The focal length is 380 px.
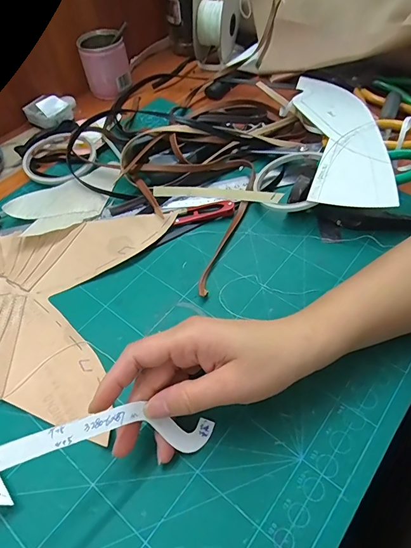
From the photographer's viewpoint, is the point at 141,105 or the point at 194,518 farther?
the point at 141,105

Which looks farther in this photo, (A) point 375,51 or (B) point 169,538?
(A) point 375,51

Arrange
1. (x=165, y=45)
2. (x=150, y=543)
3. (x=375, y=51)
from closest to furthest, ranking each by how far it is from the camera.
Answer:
(x=150, y=543), (x=375, y=51), (x=165, y=45)

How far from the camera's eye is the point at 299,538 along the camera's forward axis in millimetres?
230

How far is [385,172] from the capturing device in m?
0.369

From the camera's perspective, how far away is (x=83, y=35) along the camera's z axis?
0.525 m

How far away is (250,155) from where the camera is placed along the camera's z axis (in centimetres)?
44.7

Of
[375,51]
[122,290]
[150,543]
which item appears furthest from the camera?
[375,51]

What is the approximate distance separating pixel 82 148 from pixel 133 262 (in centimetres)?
20.3

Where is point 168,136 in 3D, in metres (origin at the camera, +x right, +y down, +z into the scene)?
(-0.041, -0.152, 0.420)

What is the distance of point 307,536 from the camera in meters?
0.230

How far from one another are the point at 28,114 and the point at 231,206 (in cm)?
32.9

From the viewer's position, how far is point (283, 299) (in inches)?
13.07

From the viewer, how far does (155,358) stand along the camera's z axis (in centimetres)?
24.0

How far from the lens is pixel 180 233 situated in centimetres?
38.6

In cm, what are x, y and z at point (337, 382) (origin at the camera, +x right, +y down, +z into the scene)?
(9.9, 8.1, 28.5)

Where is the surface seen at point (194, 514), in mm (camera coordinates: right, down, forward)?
(-7, 153, 241)

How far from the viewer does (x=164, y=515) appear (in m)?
0.242

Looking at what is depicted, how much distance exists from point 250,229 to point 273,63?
0.359m

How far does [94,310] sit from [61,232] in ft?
0.336

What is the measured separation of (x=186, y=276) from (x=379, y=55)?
1.359ft

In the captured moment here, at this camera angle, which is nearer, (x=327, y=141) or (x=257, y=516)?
(x=257, y=516)

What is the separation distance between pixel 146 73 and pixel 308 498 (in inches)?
26.98
